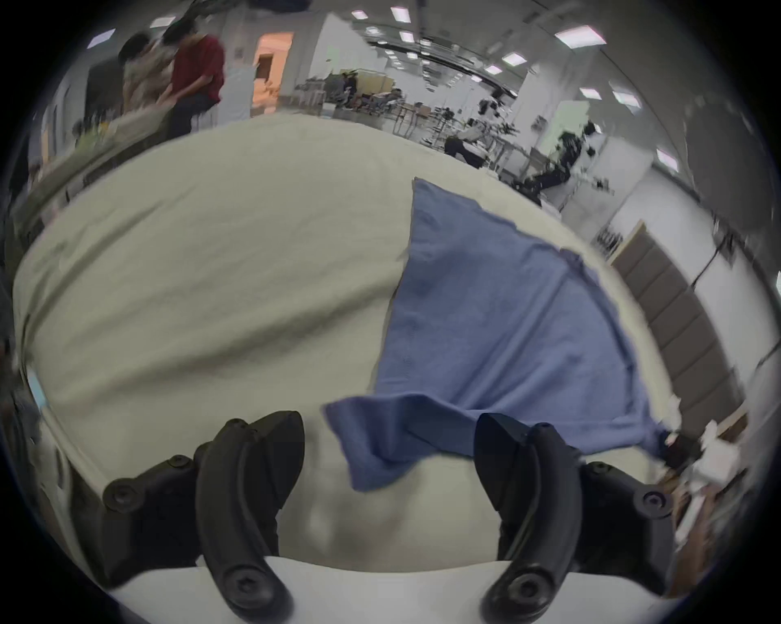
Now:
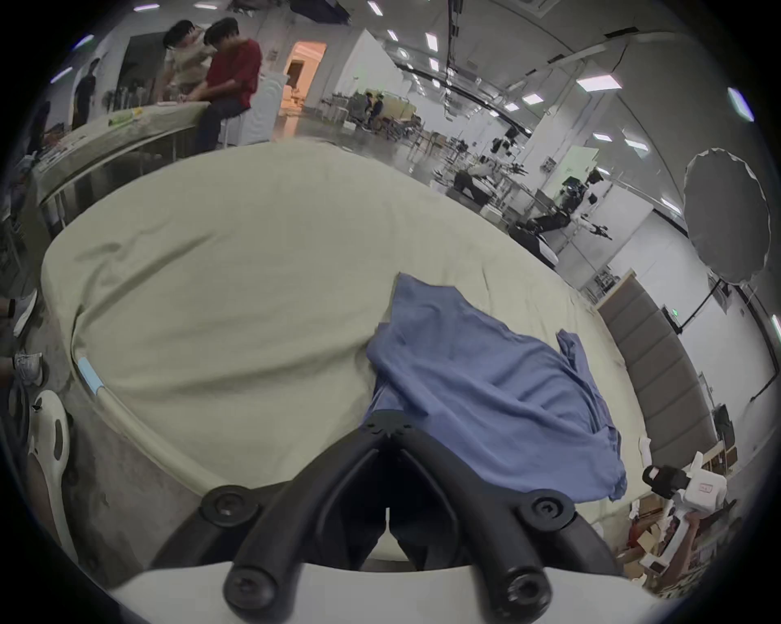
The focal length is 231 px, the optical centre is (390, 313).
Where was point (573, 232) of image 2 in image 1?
[573, 189]
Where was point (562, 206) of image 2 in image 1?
[560, 161]
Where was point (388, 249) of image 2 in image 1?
[383, 191]
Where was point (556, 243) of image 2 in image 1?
[557, 200]
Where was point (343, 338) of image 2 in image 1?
[327, 294]
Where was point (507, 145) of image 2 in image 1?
[494, 106]
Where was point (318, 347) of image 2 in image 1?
[288, 311]
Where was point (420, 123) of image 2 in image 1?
[401, 95]
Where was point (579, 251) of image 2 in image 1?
[581, 207]
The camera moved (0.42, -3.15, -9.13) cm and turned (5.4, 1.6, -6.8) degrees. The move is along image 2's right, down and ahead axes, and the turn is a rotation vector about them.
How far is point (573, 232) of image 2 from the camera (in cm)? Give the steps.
Same point in image 1: (573, 189)
Lens distortion: too large to triangulate
Depth by eye: about 272.3 cm
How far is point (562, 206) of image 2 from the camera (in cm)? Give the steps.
Same point in image 1: (560, 161)
Lens distortion: too large to triangulate
Depth by eye: about 205.6 cm
